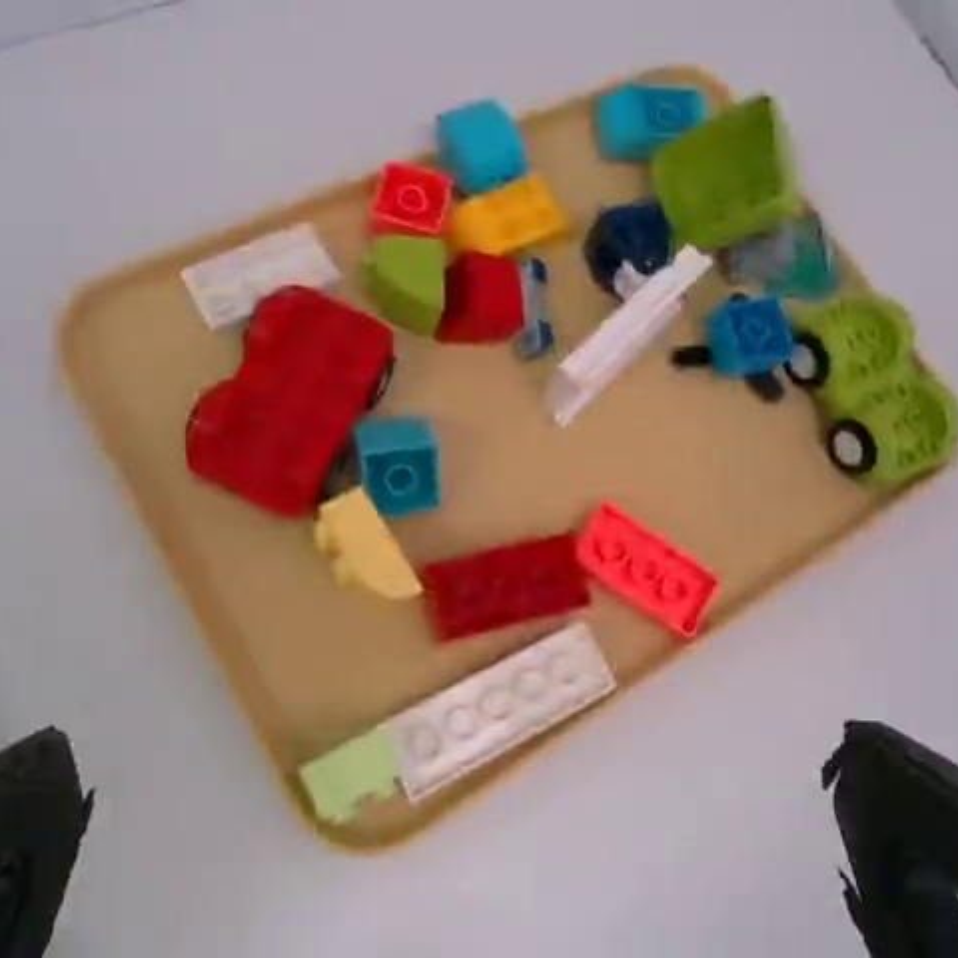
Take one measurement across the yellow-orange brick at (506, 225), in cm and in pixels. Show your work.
True size ≈ 3.1 cm
Endpoints: (493, 192), (516, 250)
Apparent size = √((516 - 493)² + (250 - 192)²) = 62 px
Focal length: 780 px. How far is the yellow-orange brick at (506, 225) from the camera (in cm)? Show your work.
Depth = focal length × true size / apparent size = 780 × 3.1 / 62 = 39.0 cm
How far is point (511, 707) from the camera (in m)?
0.314
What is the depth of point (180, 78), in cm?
38.7
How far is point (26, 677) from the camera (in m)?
0.296
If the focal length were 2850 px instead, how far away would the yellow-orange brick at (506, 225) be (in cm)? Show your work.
Depth = focal length × true size / apparent size = 2850 × 3.1 / 62 = 142.5 cm
